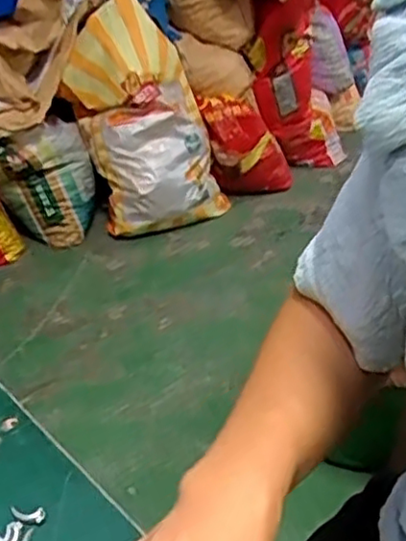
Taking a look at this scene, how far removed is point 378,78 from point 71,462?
254 mm

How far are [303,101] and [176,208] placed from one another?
544 millimetres

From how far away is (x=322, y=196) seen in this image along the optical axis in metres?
2.043

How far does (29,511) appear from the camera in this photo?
34.8 centimetres

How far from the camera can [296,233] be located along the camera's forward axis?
74.77 inches

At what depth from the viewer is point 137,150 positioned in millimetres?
1837

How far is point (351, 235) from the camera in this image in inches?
14.09

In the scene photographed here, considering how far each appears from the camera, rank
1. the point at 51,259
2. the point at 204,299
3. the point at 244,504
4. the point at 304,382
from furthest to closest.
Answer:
the point at 51,259 > the point at 204,299 > the point at 304,382 > the point at 244,504

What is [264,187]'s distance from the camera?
82.19 inches

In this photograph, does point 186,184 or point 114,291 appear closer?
point 114,291

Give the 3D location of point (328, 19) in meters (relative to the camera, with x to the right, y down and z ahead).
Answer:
(0.411, -0.817, 2.295)

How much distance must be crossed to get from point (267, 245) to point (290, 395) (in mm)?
1514

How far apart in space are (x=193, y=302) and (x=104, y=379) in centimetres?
33.2

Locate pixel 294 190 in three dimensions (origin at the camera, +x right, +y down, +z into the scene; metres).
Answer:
(0.272, -0.236, 2.040)

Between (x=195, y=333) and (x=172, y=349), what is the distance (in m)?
0.079

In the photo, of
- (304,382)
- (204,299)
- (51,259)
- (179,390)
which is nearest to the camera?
(304,382)

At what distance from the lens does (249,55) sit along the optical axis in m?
1.961

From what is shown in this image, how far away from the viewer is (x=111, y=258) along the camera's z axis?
1.829 meters

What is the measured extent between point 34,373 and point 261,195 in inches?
36.27

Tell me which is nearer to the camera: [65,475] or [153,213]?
[65,475]

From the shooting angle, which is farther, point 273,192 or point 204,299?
point 273,192

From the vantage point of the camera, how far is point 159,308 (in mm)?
1627

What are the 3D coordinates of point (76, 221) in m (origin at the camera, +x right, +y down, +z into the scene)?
(-0.360, -0.138, 1.912)
